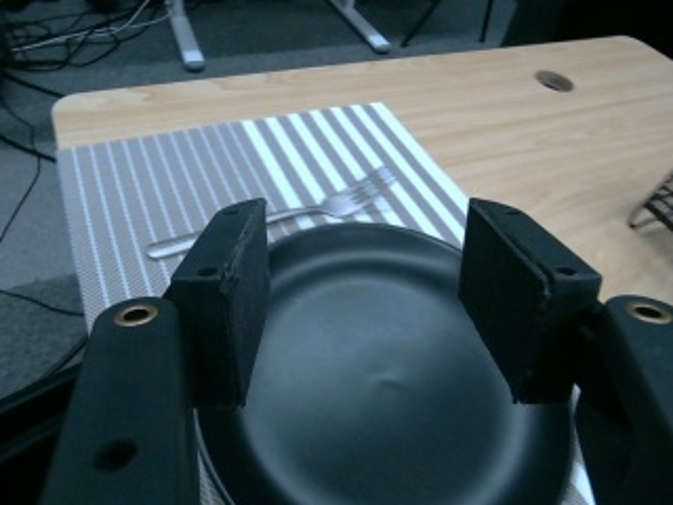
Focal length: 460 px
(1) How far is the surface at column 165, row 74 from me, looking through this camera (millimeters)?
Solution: 1595 millimeters
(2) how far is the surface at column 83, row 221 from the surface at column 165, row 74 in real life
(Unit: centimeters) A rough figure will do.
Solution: 147 centimeters
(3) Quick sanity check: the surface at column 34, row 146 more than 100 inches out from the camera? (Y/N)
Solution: N
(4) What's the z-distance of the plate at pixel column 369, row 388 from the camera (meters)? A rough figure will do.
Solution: 0.27 meters
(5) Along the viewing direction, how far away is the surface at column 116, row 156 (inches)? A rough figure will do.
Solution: 14 inches
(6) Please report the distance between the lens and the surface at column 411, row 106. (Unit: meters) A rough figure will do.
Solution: 0.48 meters
